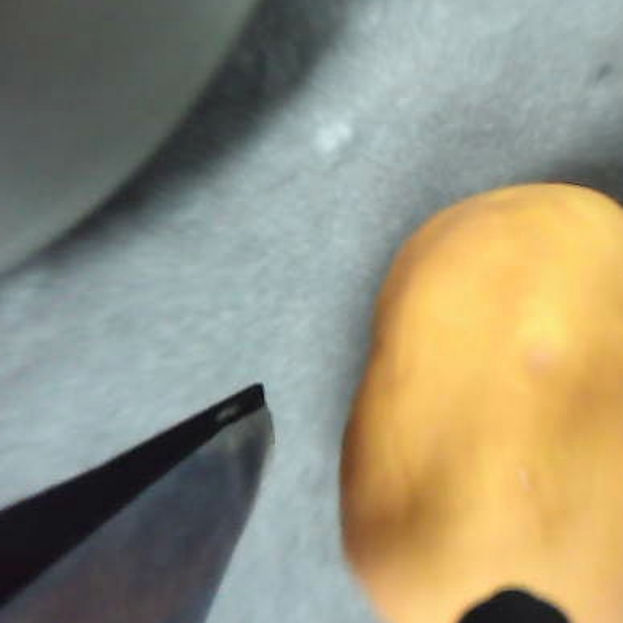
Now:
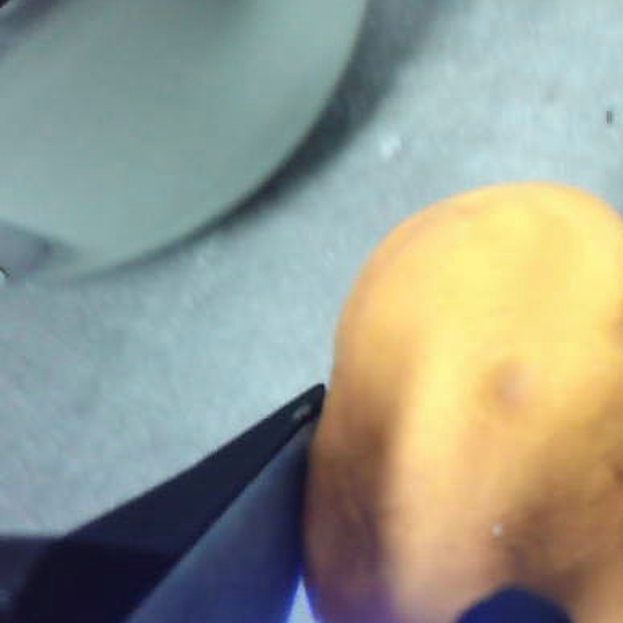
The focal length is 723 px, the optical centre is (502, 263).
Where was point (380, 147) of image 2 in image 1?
[318, 136]
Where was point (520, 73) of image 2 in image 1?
[556, 26]
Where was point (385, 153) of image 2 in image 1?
[325, 147]
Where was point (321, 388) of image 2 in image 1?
on the gripper
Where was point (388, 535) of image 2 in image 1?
moved
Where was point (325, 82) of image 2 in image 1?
[211, 32]
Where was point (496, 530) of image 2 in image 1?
moved
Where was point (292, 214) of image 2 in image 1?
[165, 242]
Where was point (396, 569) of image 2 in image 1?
moved
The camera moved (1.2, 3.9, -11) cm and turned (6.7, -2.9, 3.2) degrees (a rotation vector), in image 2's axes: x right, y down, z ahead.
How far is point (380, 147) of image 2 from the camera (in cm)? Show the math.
In image 1: (318, 136)
Lens distortion: small
Without the rotation = (318, 136) rotated by (-6.7, 2.9, -3.2) degrees = (354, 232)
Parallax in y = 232 − 147 = 85 px
Pixels from centre = 232 − 263 = -31 px
Depth = (focal length × move down − pixels from centre × move ahead) / parallax = (723 × 3.9 − (-31) × (-11)) / 85 = (2819.7 − 341) / 85 = 2478.7 / 85 = 29.2 cm
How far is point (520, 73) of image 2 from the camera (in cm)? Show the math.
In image 1: (556, 26)
Lens distortion: small
Without the rotation = (556, 26) rotated by (-6.7, 2.9, -3.2) degrees = (580, 112)
Parallax in x = 580 − 520 = 60 px
Pixels from centre = 580 − 502 = 78 px
Depth = (focal length × move right − pixels from centre × move ahead) / parallax = (723 × 1.2 − 78 × (-11)) / 60 = (867.6 − (-858)) / 60 = 1725.6 / 60 = 28.8 cm
